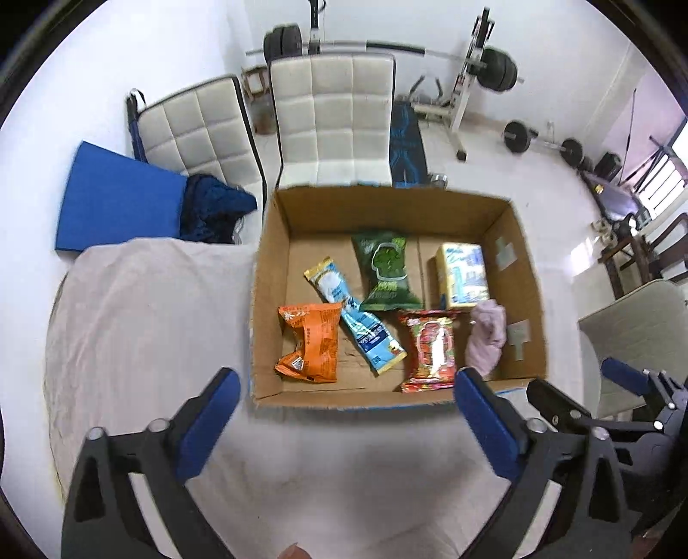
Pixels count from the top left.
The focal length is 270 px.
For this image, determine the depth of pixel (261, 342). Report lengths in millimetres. 266 millimetres
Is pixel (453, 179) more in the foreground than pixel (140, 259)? no
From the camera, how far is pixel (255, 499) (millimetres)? 261 millimetres
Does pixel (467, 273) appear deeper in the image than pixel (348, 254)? no
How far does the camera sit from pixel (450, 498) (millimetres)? 263 millimetres
